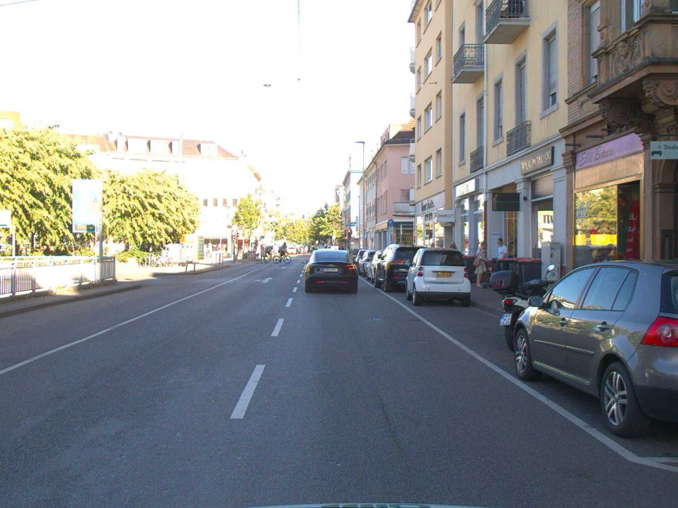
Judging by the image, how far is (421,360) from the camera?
31.6 feet

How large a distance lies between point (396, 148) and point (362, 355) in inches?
2303

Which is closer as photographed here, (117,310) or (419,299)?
(117,310)

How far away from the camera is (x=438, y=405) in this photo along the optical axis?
22.5 feet

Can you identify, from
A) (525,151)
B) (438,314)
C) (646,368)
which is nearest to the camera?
(646,368)

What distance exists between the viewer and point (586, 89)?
17.5 m

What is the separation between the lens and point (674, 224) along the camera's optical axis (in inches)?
550

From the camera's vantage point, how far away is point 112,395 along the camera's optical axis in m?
7.02

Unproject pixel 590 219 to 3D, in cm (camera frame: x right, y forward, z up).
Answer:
(664, 1801, 88)

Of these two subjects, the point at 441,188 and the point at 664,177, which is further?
the point at 441,188

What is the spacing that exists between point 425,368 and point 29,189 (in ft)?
104

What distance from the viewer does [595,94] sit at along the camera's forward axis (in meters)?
14.4

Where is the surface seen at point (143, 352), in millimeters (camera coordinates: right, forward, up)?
(-2814, 9848, -1358)

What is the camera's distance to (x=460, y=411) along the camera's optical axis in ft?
21.3

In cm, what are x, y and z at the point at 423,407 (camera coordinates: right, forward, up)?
(83, 669, -143)

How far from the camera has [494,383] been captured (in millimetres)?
7924

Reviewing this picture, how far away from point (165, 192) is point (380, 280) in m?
29.6

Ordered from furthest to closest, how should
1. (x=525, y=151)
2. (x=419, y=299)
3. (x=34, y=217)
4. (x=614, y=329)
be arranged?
1. (x=34, y=217)
2. (x=525, y=151)
3. (x=419, y=299)
4. (x=614, y=329)

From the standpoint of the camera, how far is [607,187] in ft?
57.0

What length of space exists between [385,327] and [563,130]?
8.86m

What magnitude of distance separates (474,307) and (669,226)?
605cm

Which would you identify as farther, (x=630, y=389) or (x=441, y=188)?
(x=441, y=188)

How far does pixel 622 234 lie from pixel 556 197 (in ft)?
11.4
